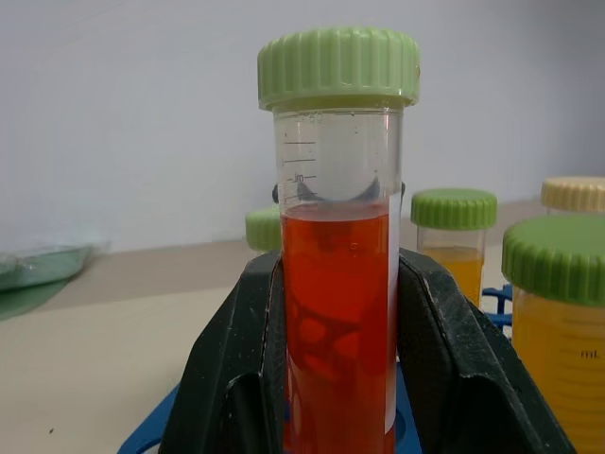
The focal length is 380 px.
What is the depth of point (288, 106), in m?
0.071
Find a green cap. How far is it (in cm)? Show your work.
Position in the image: (446, 208)
Edges: (411, 209), (496, 209)
Size in pixels = 496 - 411 = 85 px
Physical size ≈ 3.5 cm
Depth = focal length × physical size / size in pixels = 380 × 3.5 / 85 = 15.6 cm
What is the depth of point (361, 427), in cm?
8.5
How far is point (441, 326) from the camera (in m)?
0.062
